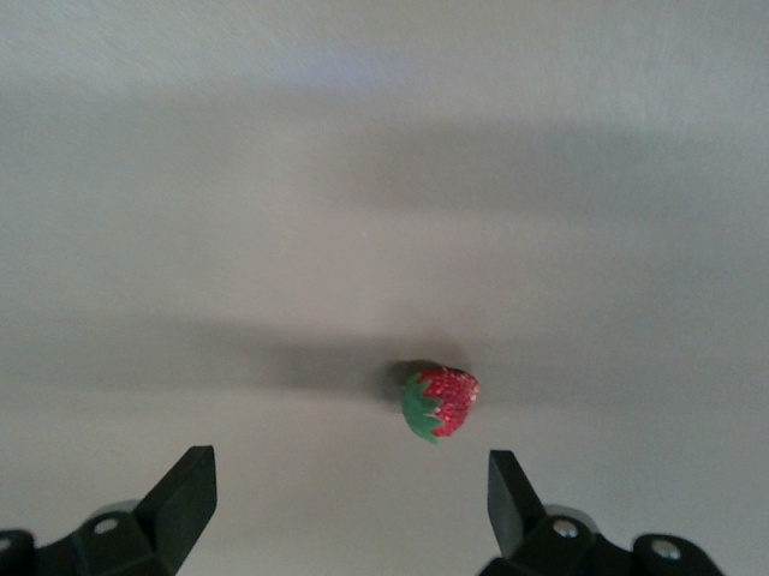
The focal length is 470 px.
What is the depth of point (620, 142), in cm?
18.2
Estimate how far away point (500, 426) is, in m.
0.23
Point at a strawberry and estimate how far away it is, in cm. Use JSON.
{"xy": [439, 395], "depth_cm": 19.8}
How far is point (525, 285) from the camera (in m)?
0.20
